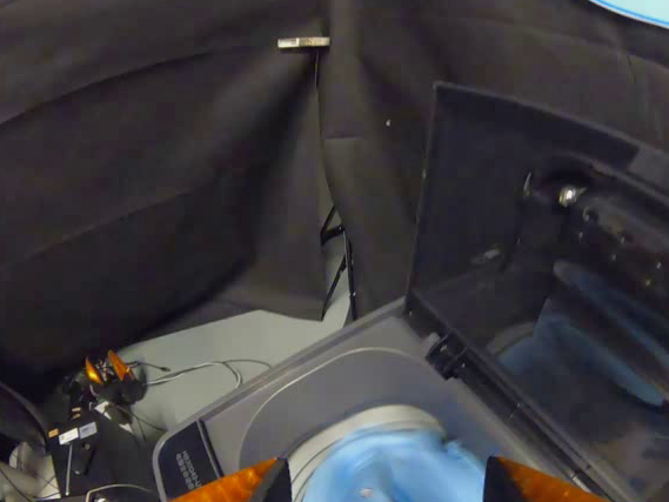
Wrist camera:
<question>Judging by depth only, is point (570, 68) nearer to the viewer than point (215, 135)?</question>
<answer>yep</answer>
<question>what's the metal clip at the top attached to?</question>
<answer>the dark curtain</answer>
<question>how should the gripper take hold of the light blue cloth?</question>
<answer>Pinch a loose fold of it and lift slowly so it doesn't snag on the rim.</answer>
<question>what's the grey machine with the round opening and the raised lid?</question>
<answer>It looks like a top-loading washing machine.</answer>
<question>How much further from the camera does point (135, 356) appear to be than point (448, 400)?</question>
<answer>34.0 inches</answer>
<question>Are the camera and the small clip seen at (303, 44) less than 20 inches apart?</question>
<answer>nope</answer>
